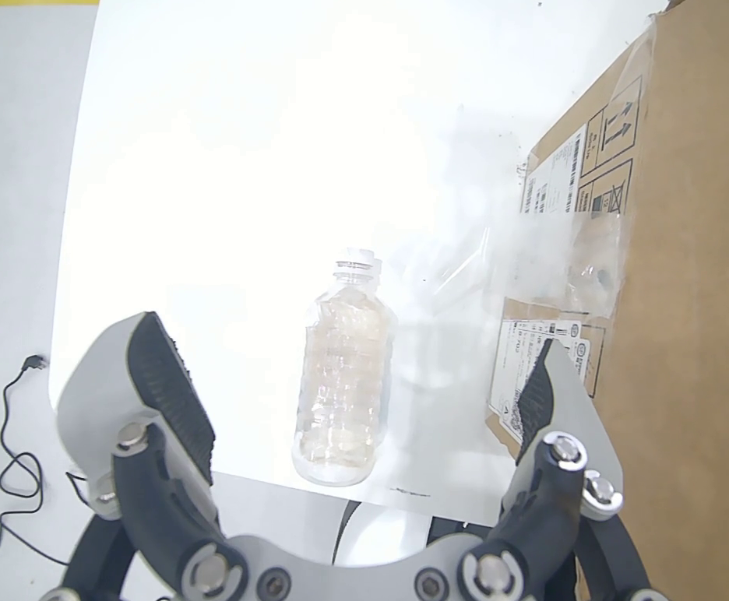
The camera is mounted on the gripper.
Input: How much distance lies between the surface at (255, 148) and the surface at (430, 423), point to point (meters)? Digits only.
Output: 0.240
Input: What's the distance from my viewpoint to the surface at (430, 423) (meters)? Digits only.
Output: 0.281
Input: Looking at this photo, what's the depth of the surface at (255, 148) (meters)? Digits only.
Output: 0.267
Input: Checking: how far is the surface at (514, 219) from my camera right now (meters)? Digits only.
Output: 0.265
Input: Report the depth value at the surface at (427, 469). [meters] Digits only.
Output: 0.284
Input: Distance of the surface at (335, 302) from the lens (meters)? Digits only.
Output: 0.265
